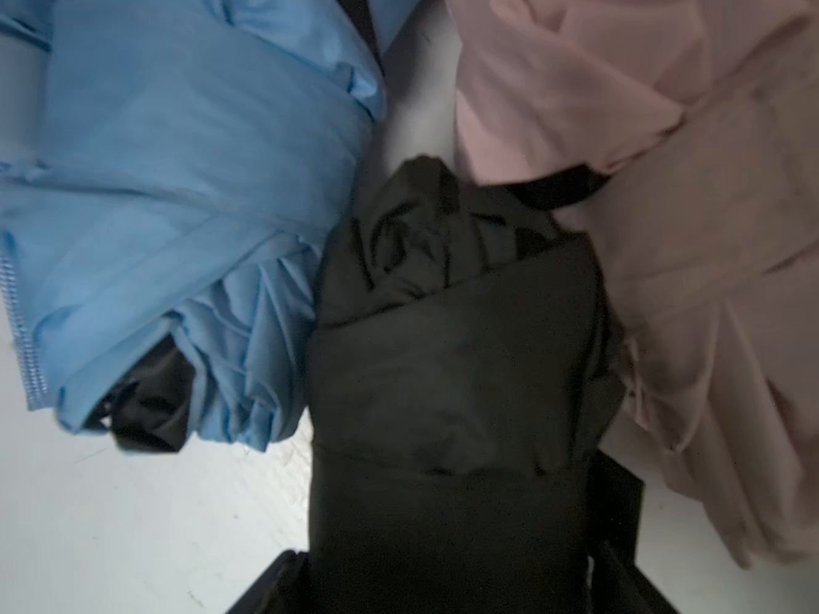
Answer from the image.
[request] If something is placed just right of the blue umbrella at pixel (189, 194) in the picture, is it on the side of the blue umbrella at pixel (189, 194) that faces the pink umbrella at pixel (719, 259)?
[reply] yes
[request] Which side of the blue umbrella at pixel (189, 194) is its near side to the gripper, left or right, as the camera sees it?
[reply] right
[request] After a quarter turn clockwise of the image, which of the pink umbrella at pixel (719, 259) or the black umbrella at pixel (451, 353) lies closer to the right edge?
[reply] the pink umbrella
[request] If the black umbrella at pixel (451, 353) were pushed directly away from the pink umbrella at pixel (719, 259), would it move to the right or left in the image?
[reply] left
